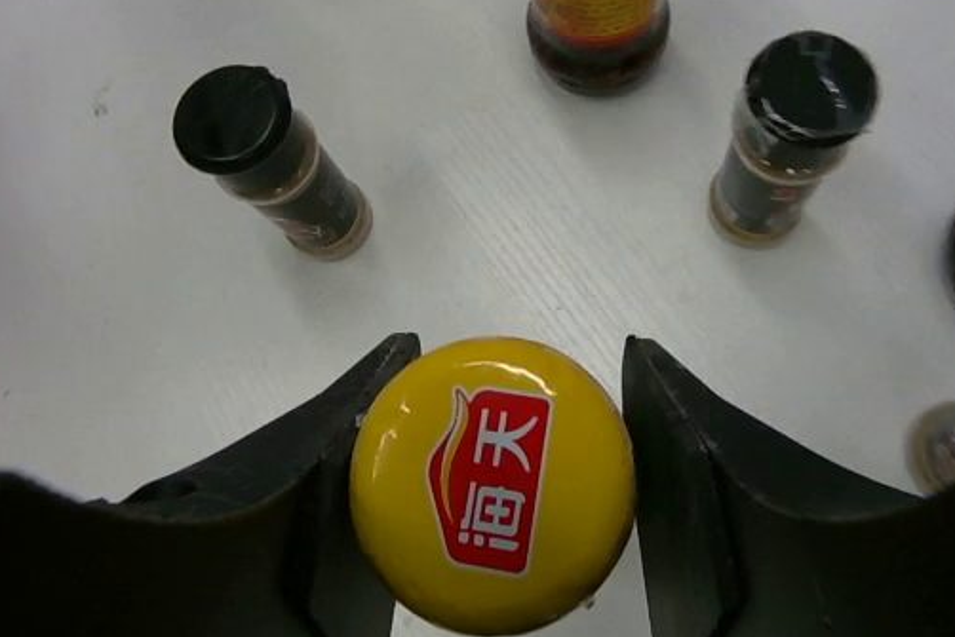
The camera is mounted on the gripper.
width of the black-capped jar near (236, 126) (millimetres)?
~36 millimetres

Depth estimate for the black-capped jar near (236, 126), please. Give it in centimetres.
~24.7 centimetres

